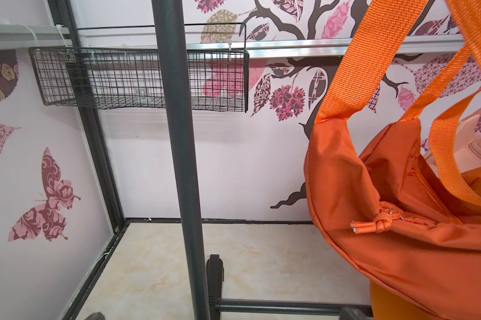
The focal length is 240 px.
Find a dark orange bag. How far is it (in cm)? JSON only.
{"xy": [415, 227], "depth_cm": 21.1}
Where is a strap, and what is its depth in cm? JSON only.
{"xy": [398, 2], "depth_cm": 18.2}
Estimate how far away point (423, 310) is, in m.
0.222
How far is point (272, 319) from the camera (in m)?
0.448
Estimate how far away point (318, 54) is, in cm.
50.8
